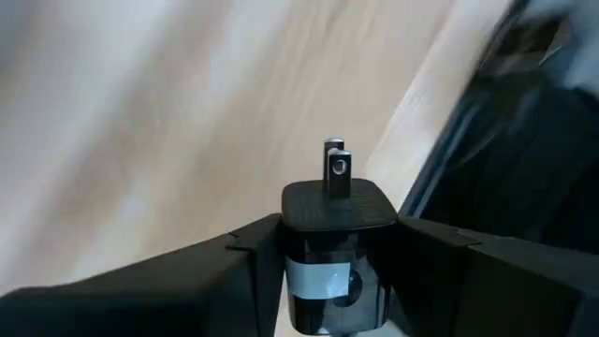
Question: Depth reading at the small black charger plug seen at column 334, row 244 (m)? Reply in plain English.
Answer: Its depth is about 0.083 m.

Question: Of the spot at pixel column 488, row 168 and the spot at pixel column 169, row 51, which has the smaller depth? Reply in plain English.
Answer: I'd say the spot at pixel column 169, row 51.

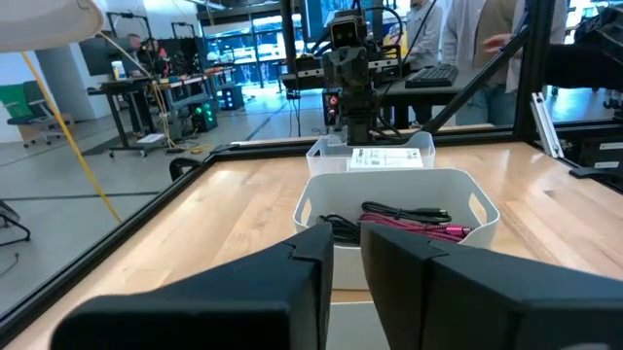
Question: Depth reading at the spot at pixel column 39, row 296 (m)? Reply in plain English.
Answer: Its depth is about 0.360 m.

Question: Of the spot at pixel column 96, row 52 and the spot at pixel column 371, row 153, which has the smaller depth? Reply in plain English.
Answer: I'd say the spot at pixel column 371, row 153.

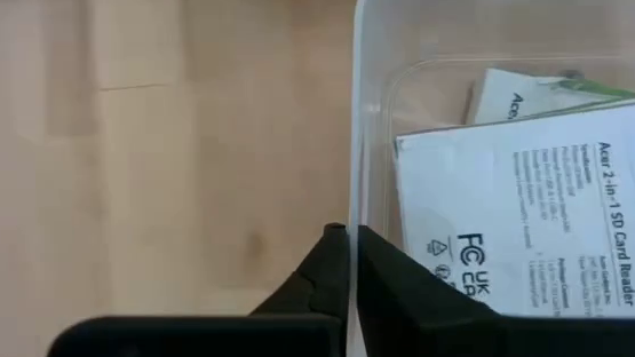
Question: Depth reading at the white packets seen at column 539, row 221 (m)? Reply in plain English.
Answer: Its depth is about 0.119 m.

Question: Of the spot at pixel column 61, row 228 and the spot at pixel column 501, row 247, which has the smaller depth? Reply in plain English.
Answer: I'd say the spot at pixel column 501, row 247.

